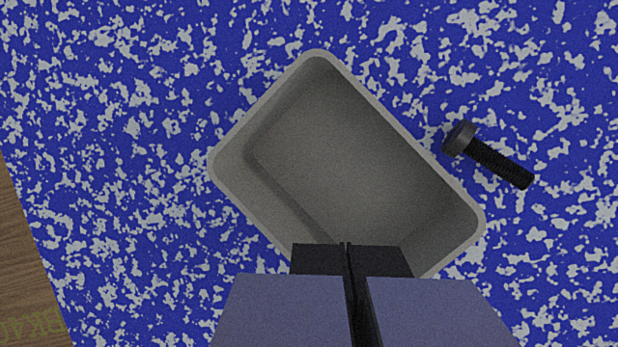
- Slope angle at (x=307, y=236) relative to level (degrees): 90
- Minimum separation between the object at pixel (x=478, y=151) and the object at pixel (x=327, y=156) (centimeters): 0.5
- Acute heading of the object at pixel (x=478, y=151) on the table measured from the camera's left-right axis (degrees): 32
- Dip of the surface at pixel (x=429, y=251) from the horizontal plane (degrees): 90
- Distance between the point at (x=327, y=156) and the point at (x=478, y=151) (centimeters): 7.3
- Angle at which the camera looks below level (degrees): 76
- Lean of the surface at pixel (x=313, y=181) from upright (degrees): 90
